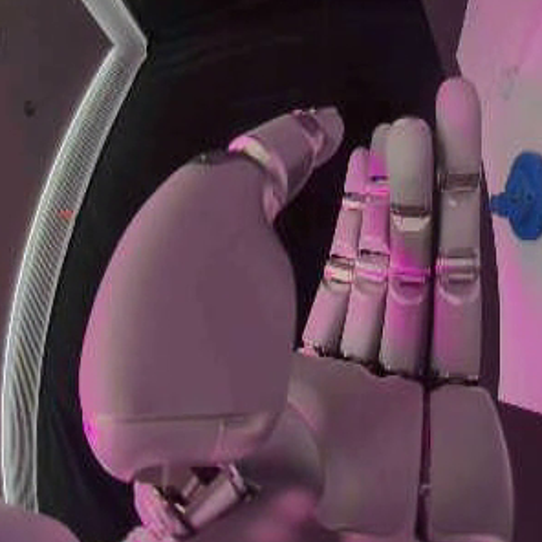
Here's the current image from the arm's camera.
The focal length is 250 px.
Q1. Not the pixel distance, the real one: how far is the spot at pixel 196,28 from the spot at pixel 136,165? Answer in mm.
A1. Around 706 mm.

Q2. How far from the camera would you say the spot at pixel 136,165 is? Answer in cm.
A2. Around 110.7 cm.

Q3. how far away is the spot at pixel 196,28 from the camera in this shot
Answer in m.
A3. Around 1.067 m.

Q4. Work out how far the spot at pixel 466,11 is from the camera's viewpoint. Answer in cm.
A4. Around 17.8 cm.

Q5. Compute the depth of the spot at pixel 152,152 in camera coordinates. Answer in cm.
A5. Around 105.3 cm.

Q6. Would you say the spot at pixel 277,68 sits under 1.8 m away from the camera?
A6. Yes.

